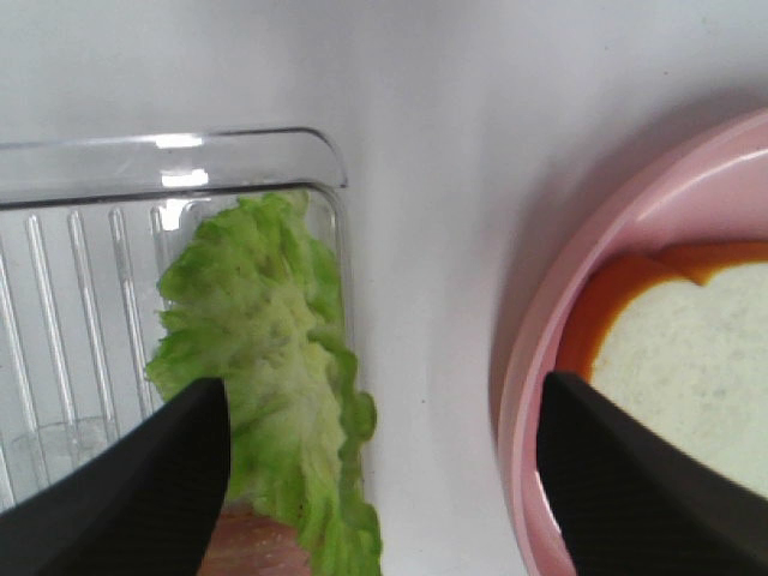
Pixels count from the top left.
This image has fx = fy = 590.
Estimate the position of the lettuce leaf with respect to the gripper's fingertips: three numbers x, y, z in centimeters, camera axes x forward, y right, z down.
(4.9, -3.6, -1.5)

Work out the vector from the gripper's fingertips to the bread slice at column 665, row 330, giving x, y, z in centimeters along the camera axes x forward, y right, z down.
(6.4, 8.8, -1.0)

